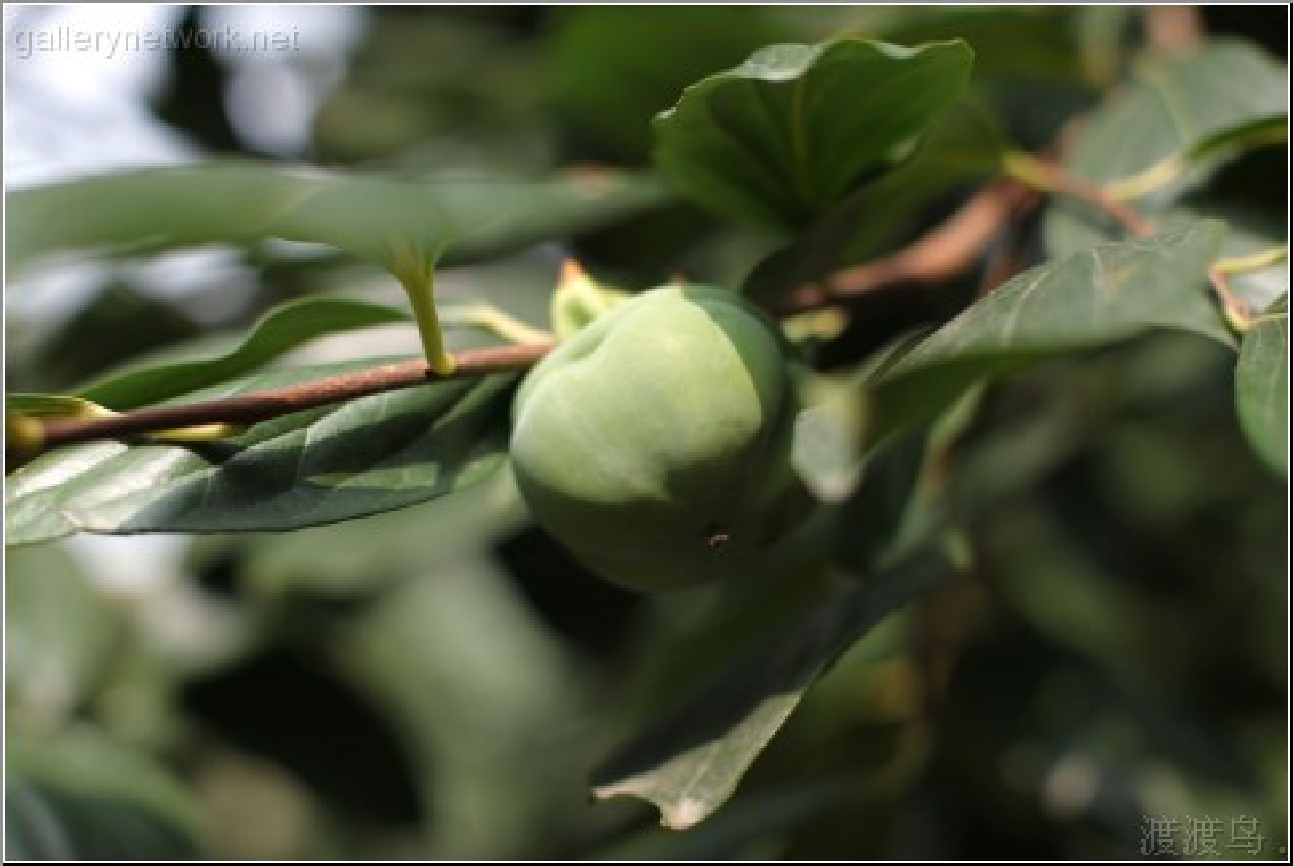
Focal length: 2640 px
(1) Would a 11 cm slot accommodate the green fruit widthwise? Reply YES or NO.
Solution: YES.
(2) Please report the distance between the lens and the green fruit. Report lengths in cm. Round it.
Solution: 41
